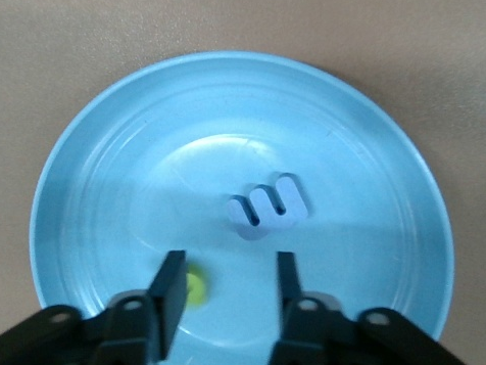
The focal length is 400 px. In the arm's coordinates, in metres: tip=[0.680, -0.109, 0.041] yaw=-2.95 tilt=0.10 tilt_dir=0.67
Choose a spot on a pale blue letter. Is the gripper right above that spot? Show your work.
Pale blue letter: at (269, 207)
Where the gripper would land: (240, 251)
Offset right in the picture ≈ 0.015 m
Offset up in the picture ≈ 0.025 m
Picture right, in the arm's axes = (cos(yaw), sin(yaw)) = (cos(-2.95), sin(-2.95)) = (-0.982, -0.190)
Picture up, in the arm's axes = (-sin(yaw), cos(yaw)) = (0.190, -0.982)
Move = offset right * picture right + offset up * picture up = 0.015 * (-0.982, -0.190) + 0.025 * (0.190, -0.982) = (-0.010, -0.027) m
New position = tip + move = (0.680, -0.109) + (-0.010, -0.027) = (0.670, -0.136) m
Length of the move = sqrt((-0.010)^2 + (-0.027)^2) = 0.029 m
Lined up (within 0.02 m)? 0.029 >= 0.02, so no
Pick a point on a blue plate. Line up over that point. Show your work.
Blue plate: at (109, 196)
Where the gripper would land: (240, 251)
Offset right in the picture ≈ -0.066 m
Offset up in the picture ≈ 0.029 m
Picture right, in the arm's axes = (cos(yaw), sin(yaw)) = (cos(-2.95), sin(-2.95)) = (-0.982, -0.190)
Picture up, in the arm's axes = (-sin(yaw), cos(yaw)) = (0.190, -0.982)
Move = offset right * picture right + offset up * picture up = -0.066 * (-0.982, -0.190) + 0.029 * (0.190, -0.982) = (0.070, -0.016) m
New position = tip + move = (0.680, -0.109) + (0.070, -0.016) = (0.750, -0.125) m
Length of the move = sqrt(0.070^2 + (-0.016)^2) = 0.072 m
Lined up before the move (within 0.02 m)? 0.072 >= 0.02, so no
